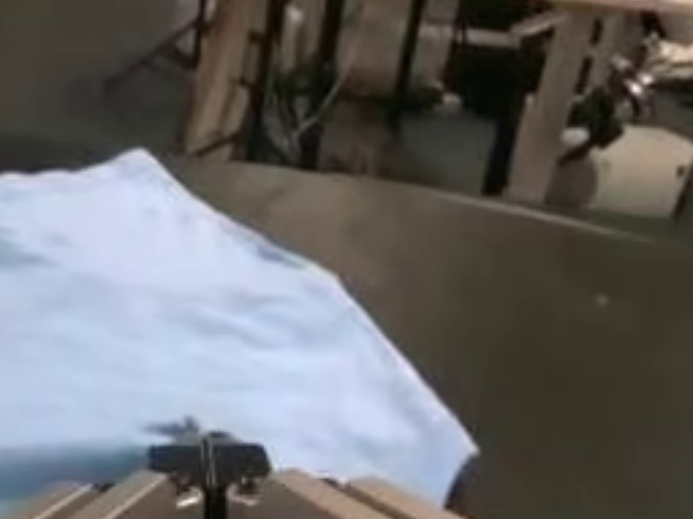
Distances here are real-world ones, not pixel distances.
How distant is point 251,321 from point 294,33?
2147mm

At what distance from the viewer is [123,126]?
2.951 m

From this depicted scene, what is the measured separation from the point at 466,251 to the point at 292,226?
9.2 centimetres

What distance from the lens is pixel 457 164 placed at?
124.57 inches

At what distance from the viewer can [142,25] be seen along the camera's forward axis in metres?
4.160

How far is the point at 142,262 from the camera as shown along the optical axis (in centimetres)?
40.6

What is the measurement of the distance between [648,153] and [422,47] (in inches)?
58.61

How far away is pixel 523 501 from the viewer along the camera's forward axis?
0.320 meters

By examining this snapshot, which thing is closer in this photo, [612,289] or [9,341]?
[9,341]

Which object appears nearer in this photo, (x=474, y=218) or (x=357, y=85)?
(x=474, y=218)

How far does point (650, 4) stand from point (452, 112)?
2305mm

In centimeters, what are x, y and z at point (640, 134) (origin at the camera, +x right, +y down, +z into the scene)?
(85.9, -37.9, 291.1)

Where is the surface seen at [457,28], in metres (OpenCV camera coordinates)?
(0.443, -0.961, 3.861)

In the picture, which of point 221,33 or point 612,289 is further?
point 221,33

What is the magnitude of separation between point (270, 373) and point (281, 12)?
194.6 centimetres

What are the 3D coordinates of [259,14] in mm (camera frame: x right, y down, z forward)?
(-233, -650, 2366)

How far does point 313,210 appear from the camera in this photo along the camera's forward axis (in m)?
0.502

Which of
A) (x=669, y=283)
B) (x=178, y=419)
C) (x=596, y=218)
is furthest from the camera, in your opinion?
(x=596, y=218)

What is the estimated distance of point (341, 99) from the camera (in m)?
3.611

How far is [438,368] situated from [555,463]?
0.062 metres

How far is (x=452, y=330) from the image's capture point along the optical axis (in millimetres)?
415

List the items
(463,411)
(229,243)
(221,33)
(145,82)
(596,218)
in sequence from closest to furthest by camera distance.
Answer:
(463,411) < (229,243) < (596,218) < (221,33) < (145,82)

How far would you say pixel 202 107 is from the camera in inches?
101.85
